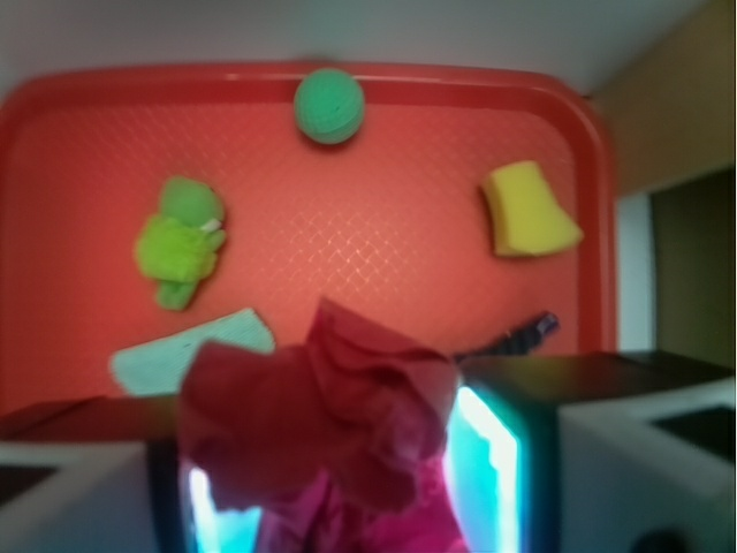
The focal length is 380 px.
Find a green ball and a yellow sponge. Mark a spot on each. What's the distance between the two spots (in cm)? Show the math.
Green ball: pixel (328, 98), depth ~ 19.9 cm
Yellow sponge: pixel (533, 225), depth ~ 20.5 cm
Gap across the image ~ 13.0 cm
Depth gap = 20.5 - 19.9 = 0.6 cm
Straight-line distance = sqrt(gap across the image**2 + depth gap**2) = sqrt(13.0**2 + 0.6**2) = 13.0 cm
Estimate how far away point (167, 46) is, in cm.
21.1
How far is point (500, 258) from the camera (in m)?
0.234
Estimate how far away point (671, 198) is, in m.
0.229
